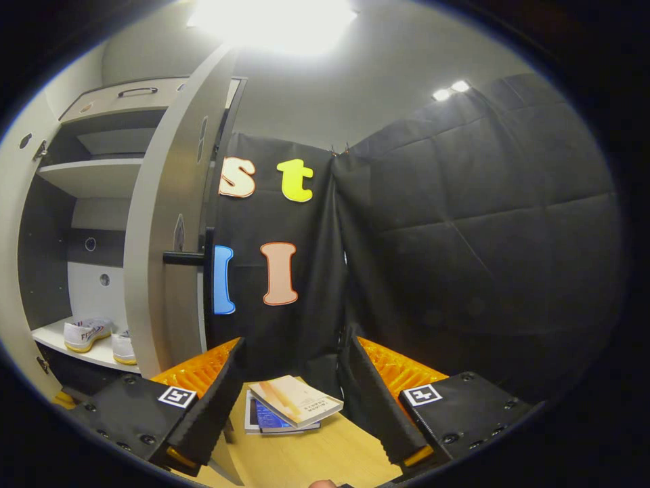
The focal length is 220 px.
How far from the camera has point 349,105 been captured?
3.889 ft

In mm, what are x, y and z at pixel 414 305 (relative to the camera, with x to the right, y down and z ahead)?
(315, 234, 674)

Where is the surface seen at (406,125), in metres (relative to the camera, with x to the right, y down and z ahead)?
(0.390, -0.605, 0.797)

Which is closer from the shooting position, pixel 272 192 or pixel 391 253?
pixel 391 253

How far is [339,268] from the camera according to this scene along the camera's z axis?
107.6cm

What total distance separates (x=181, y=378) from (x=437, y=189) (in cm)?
80.1

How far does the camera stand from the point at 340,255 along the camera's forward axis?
1.10 meters

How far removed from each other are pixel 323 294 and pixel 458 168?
33.88 inches

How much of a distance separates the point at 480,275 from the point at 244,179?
3.546 ft

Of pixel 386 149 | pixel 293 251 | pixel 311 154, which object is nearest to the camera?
pixel 386 149

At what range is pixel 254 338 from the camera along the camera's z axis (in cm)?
87.4

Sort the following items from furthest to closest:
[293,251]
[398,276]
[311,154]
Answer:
[311,154] → [293,251] → [398,276]

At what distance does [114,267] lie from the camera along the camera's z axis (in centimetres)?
38.4

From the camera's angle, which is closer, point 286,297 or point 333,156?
point 286,297

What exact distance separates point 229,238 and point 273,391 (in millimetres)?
745

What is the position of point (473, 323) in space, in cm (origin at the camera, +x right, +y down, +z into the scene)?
(43.9, 25.0, 47.4)

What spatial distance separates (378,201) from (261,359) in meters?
0.99

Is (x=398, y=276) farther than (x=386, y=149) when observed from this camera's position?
No

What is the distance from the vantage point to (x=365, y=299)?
2.993 feet

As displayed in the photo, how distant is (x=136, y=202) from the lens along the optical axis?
7.6 centimetres

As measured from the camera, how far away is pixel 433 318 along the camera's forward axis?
596mm

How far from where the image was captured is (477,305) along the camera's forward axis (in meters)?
0.48

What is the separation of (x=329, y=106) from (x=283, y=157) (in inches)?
21.83
